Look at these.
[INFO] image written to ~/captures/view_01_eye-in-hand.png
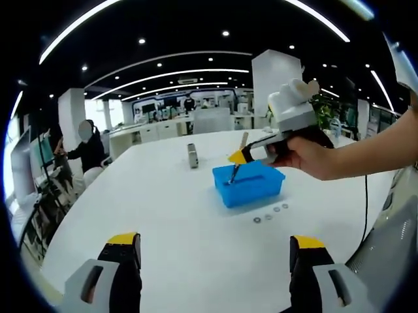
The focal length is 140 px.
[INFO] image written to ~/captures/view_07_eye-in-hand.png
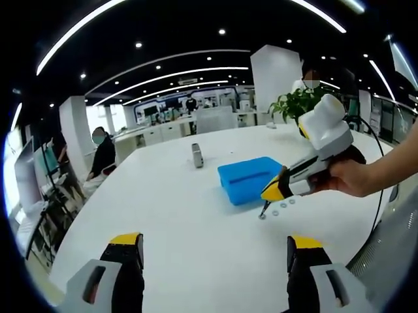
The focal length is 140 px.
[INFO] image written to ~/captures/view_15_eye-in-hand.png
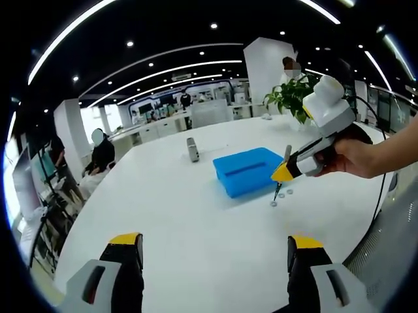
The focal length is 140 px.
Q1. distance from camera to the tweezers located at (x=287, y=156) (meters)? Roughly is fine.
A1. 0.2

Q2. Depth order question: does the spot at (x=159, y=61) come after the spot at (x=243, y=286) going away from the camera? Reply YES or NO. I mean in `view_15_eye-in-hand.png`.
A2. YES

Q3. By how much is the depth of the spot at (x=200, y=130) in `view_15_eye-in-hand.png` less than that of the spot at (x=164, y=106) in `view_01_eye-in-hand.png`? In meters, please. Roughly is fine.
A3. 3.7

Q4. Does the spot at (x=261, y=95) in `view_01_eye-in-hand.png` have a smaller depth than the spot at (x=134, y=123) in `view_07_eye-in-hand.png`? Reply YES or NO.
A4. YES

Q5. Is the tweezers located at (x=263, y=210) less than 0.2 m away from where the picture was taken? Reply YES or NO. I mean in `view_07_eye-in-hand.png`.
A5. NO

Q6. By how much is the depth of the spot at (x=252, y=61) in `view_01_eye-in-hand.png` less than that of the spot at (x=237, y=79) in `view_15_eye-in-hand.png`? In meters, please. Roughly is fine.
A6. 1.4

